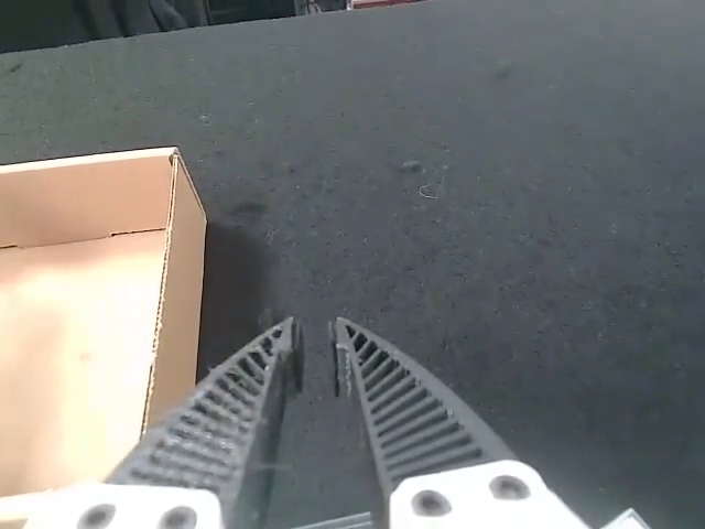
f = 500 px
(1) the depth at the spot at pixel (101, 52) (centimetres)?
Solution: 40.8 centimetres.
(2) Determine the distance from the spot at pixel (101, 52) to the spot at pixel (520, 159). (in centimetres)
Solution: Around 33.9 centimetres.
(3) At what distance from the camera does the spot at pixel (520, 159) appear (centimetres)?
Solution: Roughly 30.8 centimetres.
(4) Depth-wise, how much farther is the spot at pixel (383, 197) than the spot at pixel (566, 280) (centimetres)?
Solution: That's about 4.1 centimetres.
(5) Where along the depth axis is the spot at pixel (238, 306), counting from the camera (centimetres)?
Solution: Close to 26.6 centimetres.
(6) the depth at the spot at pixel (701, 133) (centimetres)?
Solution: 31.2 centimetres from the camera.
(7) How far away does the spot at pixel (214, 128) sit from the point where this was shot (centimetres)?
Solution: Approximately 34.6 centimetres.
